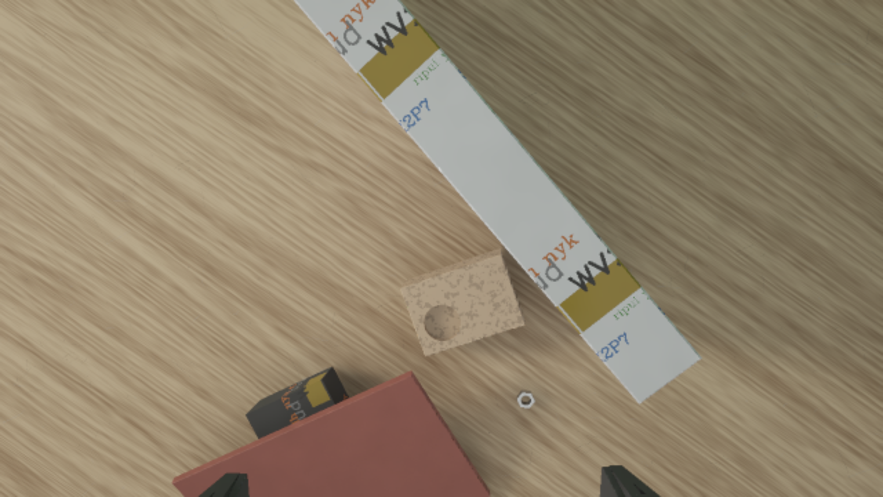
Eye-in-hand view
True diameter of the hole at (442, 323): 2.2 cm
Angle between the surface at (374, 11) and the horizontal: 0°
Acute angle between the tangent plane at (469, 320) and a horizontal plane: 0°
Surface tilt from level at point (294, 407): 0°
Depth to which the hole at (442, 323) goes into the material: 0.5 cm
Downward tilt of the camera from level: 80°
